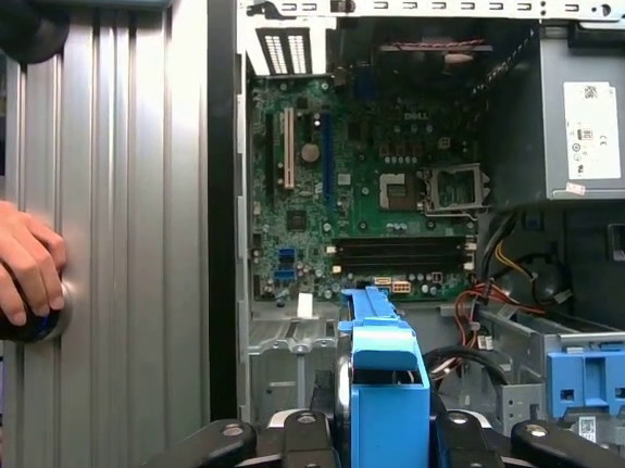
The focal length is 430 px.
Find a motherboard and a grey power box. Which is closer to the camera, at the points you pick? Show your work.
Motherboard: at (371, 190), depth ~ 46.9 cm
Grey power box: at (566, 133), depth ~ 33.6 cm
Compare the depths: 33.6 < 46.9
Closer: grey power box
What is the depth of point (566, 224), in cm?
48.0
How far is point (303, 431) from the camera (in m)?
0.106
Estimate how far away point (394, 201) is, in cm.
46.7
